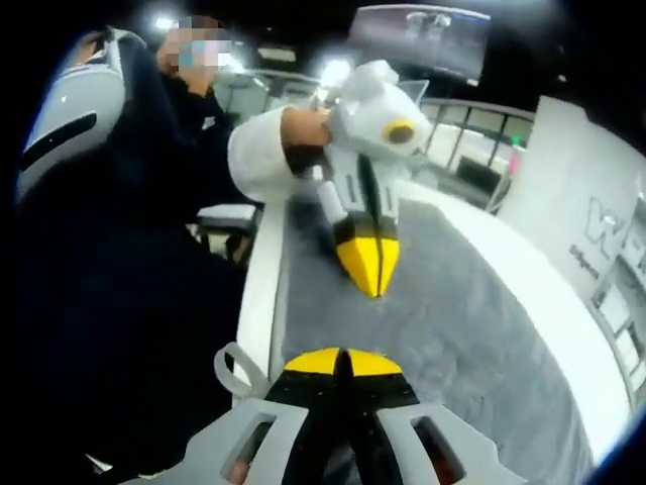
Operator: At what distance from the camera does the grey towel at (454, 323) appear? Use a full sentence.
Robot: The distance from the camera to the grey towel at (454, 323) comes out to 16 cm.
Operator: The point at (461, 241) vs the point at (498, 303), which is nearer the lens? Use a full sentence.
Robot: Checking the point at (461, 241) against the point at (498, 303), the one with less depth is the point at (498, 303).
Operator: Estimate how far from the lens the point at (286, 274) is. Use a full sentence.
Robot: The depth of the point at (286, 274) is 16 cm.
